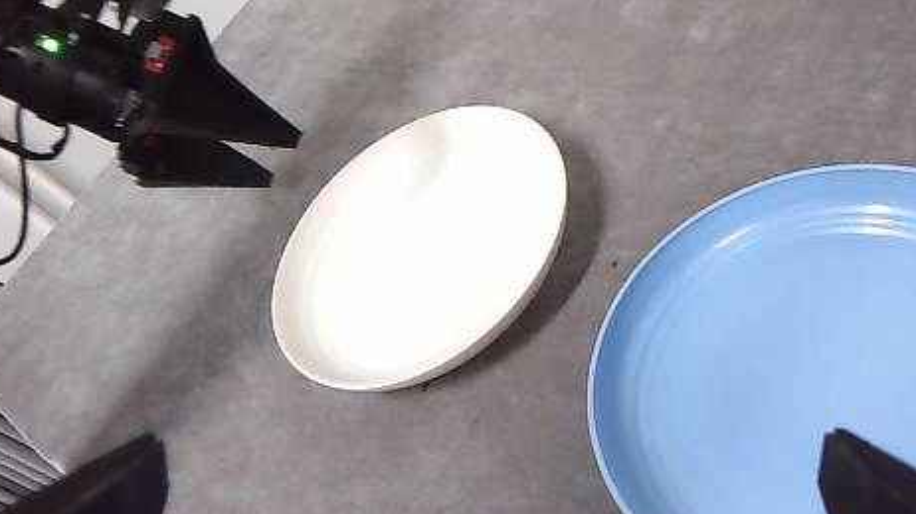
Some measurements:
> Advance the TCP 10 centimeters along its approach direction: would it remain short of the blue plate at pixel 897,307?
Yes
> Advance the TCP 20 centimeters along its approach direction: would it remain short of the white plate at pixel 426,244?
Yes
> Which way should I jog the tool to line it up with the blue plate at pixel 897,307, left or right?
That's right.
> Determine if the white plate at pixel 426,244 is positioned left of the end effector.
Yes
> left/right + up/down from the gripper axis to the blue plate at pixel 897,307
The in-plane displacement from the gripper axis to the blue plate at pixel 897,307 amounts to 17.0 centimeters to the right and 8.8 centimeters down.
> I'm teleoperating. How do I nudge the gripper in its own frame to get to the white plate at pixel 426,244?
The gripper should go 4.0 centimeters to the left, 12.0 centimeters down and 39.5 centimeters forward.
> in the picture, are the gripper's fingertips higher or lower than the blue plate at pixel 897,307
The gripper's fingertips are lower in the picture.
